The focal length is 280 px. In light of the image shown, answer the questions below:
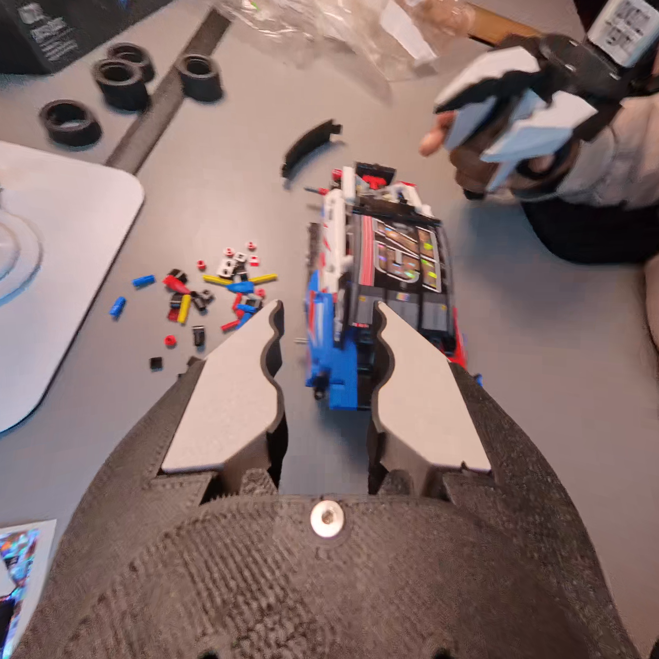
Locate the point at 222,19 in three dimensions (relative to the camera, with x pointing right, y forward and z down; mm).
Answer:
(-139, 360, -404)

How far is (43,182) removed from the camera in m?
0.229

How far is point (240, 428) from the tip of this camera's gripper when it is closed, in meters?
0.094

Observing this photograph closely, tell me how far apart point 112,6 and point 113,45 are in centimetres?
5.3

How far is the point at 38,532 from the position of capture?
0.156m

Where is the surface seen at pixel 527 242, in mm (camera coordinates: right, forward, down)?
(230, 322, -102)

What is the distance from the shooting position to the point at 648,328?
310mm

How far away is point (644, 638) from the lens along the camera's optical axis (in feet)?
0.649

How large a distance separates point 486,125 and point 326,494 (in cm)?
31.7

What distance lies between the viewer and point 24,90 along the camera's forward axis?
0.864 ft

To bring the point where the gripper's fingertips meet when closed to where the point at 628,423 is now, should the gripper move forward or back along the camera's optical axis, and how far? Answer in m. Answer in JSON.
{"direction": "forward", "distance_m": 0.108}

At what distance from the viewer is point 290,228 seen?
26.6cm

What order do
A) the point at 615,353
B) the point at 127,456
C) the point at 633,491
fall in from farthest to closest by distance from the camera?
the point at 615,353
the point at 633,491
the point at 127,456

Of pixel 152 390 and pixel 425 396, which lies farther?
pixel 152 390

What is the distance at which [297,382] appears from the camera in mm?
215

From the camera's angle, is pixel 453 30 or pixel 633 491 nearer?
pixel 633 491

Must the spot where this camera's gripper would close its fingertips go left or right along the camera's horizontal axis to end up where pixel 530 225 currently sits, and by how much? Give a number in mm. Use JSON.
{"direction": "right", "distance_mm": 242}

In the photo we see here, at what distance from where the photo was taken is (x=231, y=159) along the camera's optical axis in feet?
0.922

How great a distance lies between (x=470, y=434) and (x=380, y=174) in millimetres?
269

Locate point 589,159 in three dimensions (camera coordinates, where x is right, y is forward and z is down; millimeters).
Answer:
(252, 268, -165)

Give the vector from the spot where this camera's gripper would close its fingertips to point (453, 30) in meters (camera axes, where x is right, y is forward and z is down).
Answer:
(0.183, 0.255, -0.427)

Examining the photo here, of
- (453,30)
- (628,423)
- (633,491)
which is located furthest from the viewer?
(453,30)

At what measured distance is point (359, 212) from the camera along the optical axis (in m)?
0.201

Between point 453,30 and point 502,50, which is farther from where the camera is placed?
point 453,30

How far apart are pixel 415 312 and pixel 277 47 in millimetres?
417

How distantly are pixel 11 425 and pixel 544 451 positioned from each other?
0.385 meters

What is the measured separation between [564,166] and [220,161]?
328 millimetres
